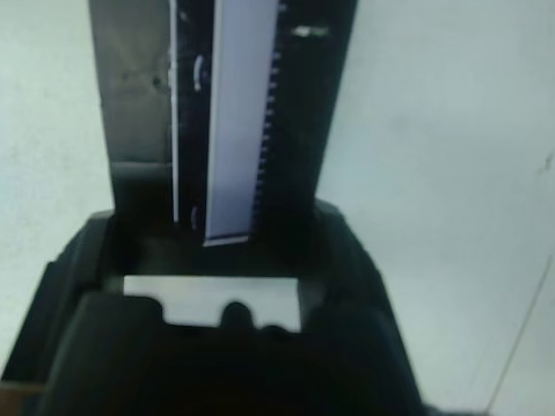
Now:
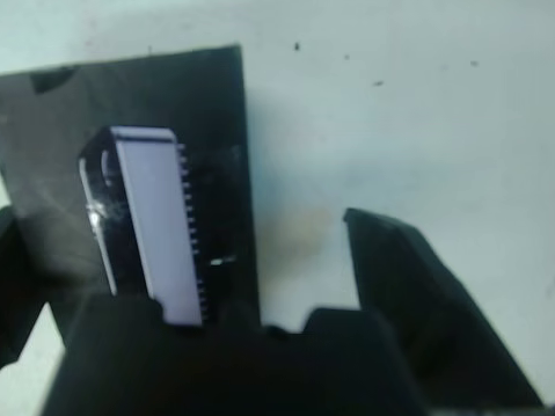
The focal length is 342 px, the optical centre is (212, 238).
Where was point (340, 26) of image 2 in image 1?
out of view
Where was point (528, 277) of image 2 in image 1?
[526, 150]
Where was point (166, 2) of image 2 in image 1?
out of view
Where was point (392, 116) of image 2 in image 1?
out of view
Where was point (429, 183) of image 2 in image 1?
[466, 23]
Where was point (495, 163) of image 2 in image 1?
[516, 28]
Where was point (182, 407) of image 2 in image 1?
on the gripper
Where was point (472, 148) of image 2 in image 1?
[501, 6]
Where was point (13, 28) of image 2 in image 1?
out of view
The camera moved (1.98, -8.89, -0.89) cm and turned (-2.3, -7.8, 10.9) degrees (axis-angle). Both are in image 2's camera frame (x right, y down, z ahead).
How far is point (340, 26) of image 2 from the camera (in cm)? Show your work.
Same point in image 1: out of view, so can't triangulate
Depth by eye ≈ 10.7 cm
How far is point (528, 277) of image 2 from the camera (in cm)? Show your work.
Same point in image 1: (526, 150)
Lens distortion: too large to triangulate
Depth by eye ≈ 13.7 cm
